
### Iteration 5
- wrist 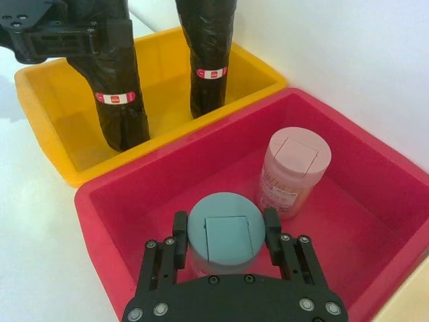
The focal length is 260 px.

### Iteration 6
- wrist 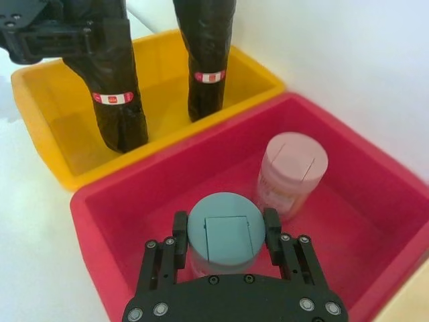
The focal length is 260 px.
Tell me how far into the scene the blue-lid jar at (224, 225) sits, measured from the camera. 15.5 centimetres.
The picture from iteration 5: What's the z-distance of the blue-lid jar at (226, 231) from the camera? 15.4 centimetres.
